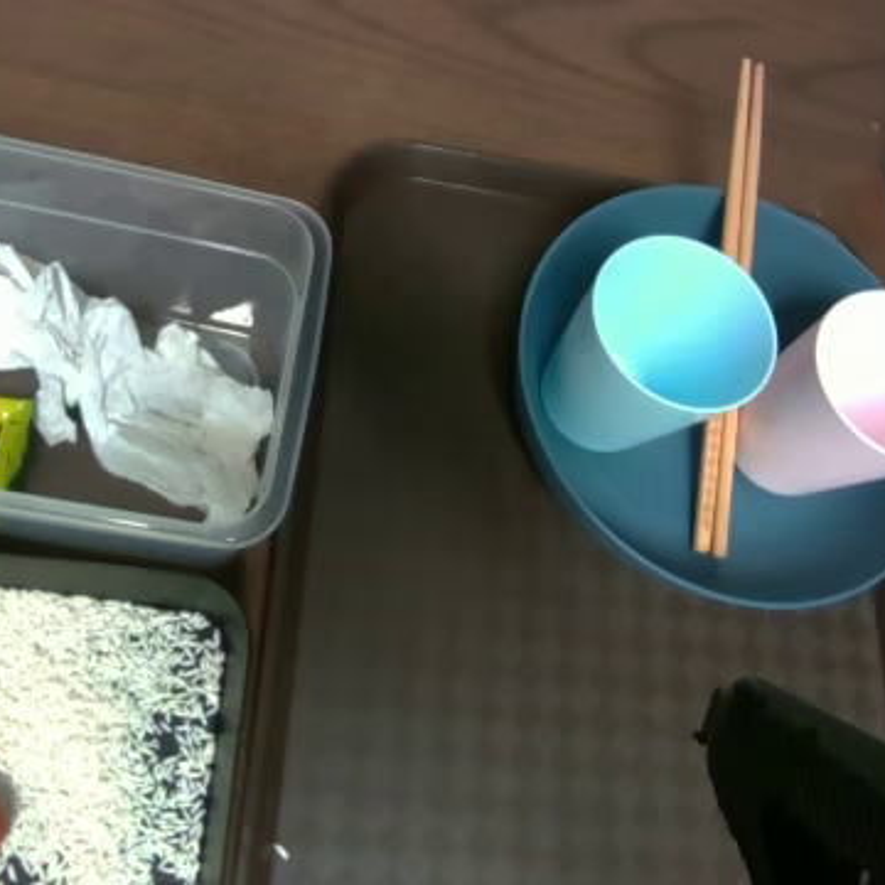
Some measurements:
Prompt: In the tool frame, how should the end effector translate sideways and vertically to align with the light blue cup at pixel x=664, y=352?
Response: Right 15.1 centimetres and down 4.9 centimetres.

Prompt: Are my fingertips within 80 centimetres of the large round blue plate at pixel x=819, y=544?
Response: Yep.

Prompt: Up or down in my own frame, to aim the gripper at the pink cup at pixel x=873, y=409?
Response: Down.

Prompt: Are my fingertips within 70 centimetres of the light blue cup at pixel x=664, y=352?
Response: Yep.

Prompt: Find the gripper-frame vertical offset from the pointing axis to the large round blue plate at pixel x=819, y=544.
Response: Down 12.8 centimetres.

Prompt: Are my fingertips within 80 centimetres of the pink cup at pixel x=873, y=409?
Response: Yep.

